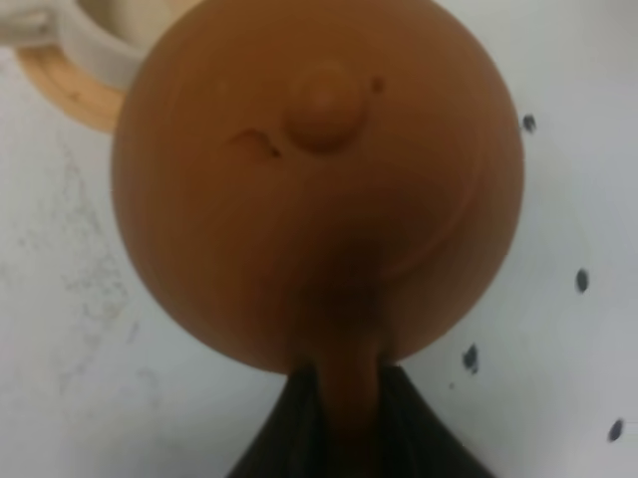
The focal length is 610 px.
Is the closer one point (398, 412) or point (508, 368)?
point (398, 412)

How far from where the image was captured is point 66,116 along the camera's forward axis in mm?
188

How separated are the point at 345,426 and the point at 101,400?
0.383 feet

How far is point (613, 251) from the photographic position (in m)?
0.29

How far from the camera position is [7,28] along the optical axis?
0.549ft

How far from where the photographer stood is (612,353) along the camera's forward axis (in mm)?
286

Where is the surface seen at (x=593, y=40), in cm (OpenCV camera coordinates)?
(12.9, -9.5, 29.0)

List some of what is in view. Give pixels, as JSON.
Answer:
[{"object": "loop handle", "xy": [344, 393]}]

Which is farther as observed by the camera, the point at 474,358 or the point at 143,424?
the point at 474,358

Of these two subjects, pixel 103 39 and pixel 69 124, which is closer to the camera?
pixel 103 39

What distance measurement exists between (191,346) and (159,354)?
0.01 meters

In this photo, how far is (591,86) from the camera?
28.8 centimetres

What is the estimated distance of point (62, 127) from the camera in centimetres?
18.8

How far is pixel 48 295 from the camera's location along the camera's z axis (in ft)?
0.61

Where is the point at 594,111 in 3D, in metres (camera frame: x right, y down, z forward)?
(0.128, -0.061, 0.288)

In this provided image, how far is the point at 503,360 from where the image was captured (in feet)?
0.85

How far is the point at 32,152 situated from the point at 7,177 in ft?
0.03

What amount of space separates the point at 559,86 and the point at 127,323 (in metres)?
0.21
